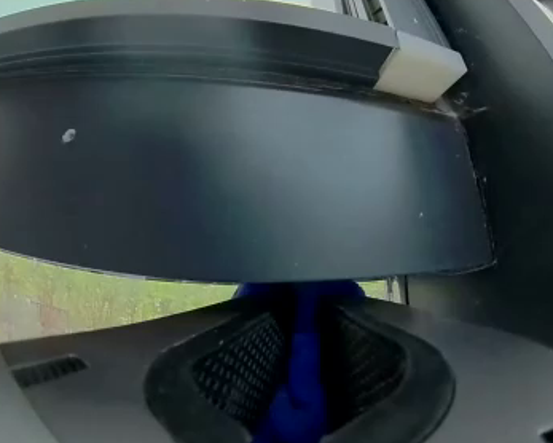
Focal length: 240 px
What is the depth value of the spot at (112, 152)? ~70 mm
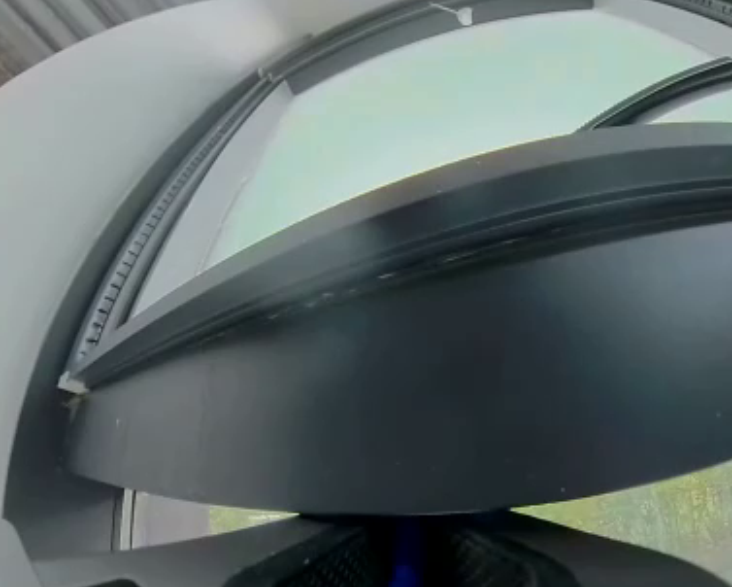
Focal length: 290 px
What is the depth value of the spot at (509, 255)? ~98 mm
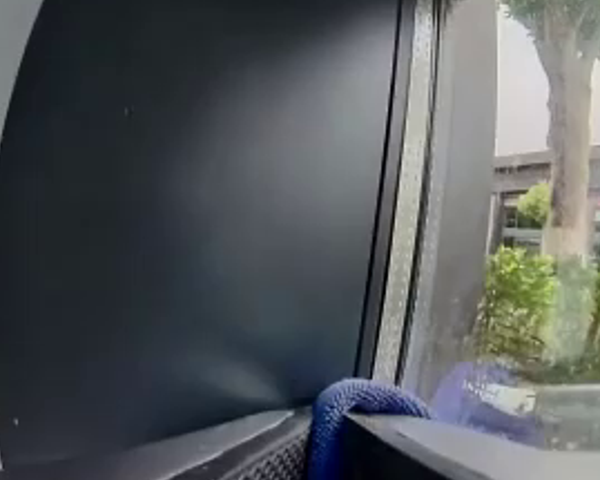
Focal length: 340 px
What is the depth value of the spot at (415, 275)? ~124 mm
